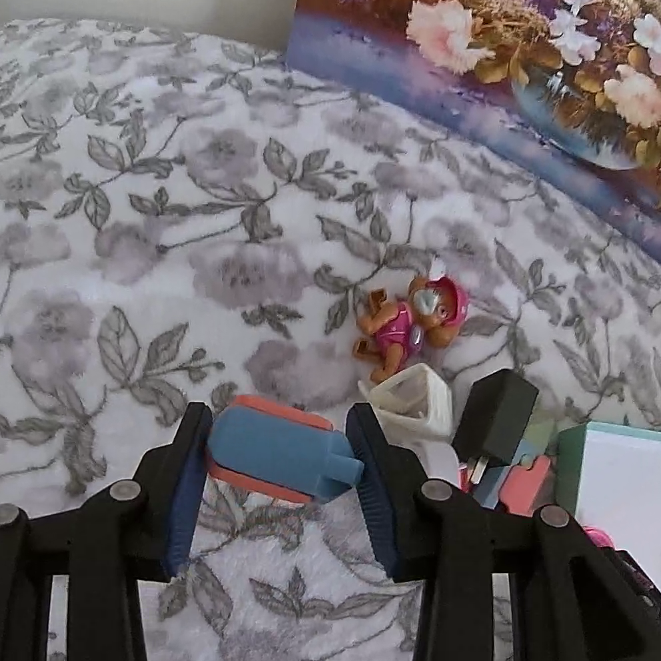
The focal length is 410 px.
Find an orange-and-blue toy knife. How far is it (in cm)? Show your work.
Pixel: (278, 454)
Opposite edges: (209, 430), (362, 477)
Apparent span = √((362 - 209)² + (477 - 430)²) = 160 px
True span ≈ 3.8 cm
Distance = focal length × true span / apparent span = 410 × 3.8 / 160 = 9.7 cm
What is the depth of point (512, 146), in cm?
35.3
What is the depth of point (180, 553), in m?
0.067
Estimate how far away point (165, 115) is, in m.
0.336
